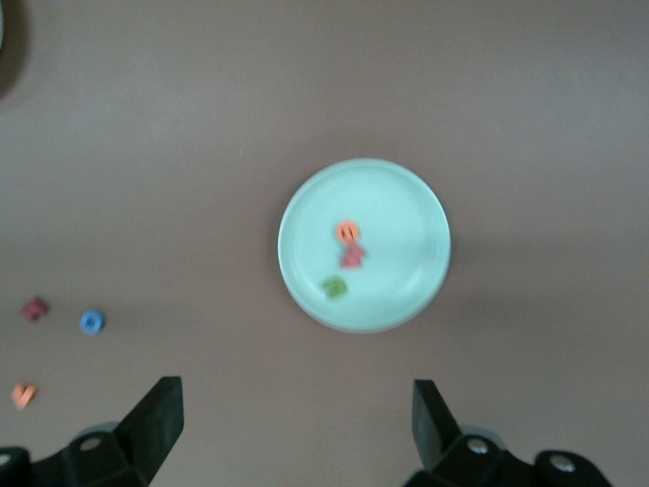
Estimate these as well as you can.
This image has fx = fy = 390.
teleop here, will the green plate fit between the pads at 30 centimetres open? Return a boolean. true
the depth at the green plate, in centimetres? 45.6
